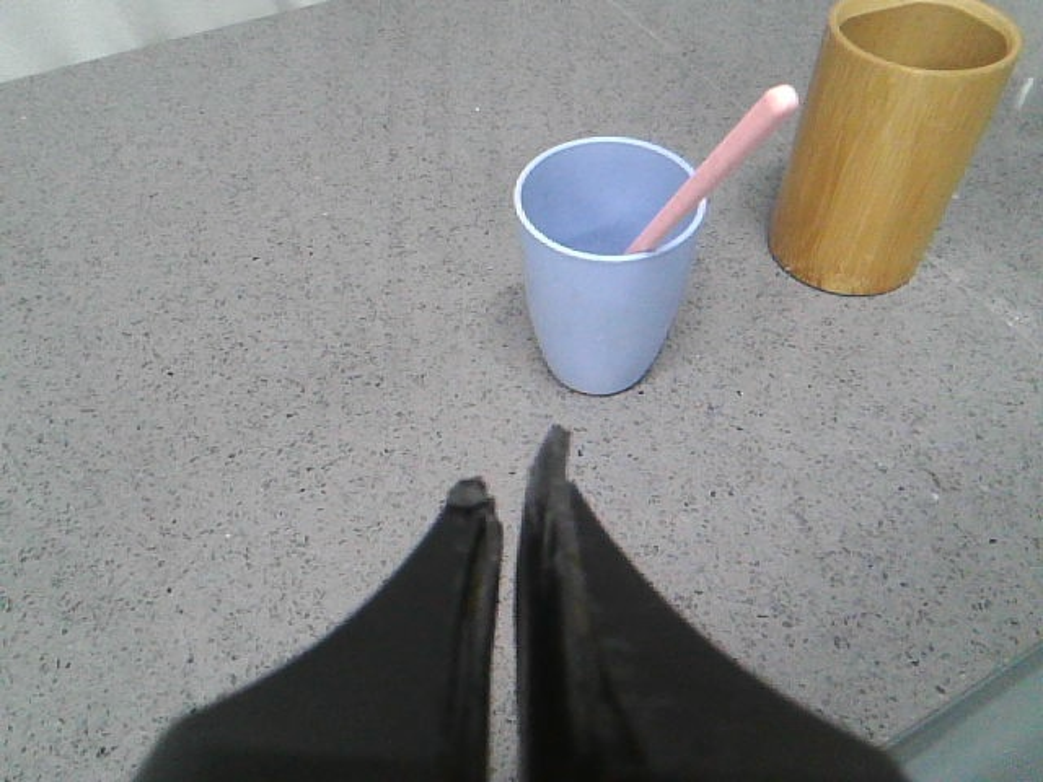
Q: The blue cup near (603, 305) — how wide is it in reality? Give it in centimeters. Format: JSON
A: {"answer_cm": 7.0}
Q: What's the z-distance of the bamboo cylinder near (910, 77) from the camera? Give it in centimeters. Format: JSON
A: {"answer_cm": 33.5}
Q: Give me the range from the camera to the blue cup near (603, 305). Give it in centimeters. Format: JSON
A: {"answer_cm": 32.5}
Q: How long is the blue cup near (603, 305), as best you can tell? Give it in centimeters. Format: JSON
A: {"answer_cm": 11.7}
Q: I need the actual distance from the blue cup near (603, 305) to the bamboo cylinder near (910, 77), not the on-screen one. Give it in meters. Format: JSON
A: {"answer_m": 0.160}
